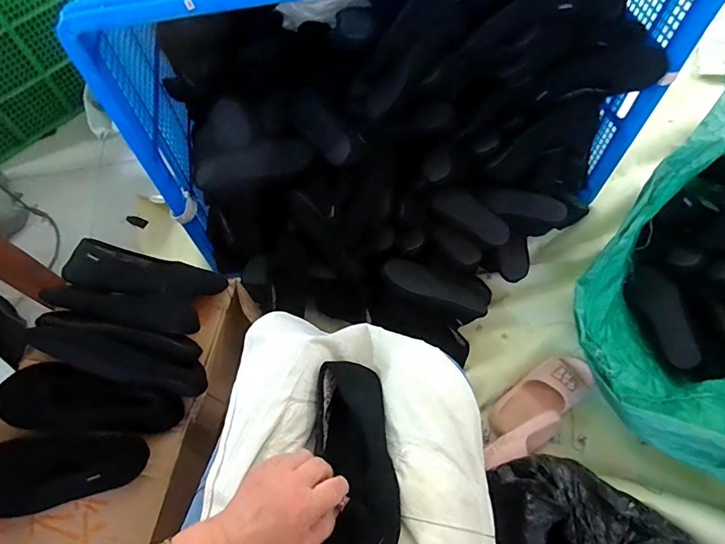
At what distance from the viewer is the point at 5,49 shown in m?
1.183

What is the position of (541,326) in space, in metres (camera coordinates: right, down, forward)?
(0.416, 0.128, 0.997)

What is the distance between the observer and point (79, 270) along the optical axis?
0.712m

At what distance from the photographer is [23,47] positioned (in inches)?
47.79

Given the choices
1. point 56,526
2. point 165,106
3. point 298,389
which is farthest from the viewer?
point 165,106

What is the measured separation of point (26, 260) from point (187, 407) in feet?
1.121

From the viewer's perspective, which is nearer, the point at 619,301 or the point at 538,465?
the point at 538,465

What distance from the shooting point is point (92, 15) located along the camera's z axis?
0.587m

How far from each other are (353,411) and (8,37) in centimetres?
137.9

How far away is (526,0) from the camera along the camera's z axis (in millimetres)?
762

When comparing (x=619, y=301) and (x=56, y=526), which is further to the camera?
(x=619, y=301)

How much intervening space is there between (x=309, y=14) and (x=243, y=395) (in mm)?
784

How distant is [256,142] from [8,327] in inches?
27.92

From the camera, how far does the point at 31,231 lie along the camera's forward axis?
3.873ft

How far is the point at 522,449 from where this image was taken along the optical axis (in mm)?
798

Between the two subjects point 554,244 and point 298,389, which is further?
point 554,244

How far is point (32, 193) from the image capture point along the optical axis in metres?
1.256

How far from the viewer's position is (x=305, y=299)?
96.1cm

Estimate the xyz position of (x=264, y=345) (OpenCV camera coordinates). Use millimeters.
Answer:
(-129, 96, 558)

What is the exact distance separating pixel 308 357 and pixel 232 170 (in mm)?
511

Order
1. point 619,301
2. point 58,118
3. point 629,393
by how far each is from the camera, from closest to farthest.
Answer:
point 629,393 < point 619,301 < point 58,118

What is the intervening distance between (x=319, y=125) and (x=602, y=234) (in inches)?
30.11

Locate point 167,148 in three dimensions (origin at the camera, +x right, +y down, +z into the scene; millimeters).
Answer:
(-384, -240, 858)
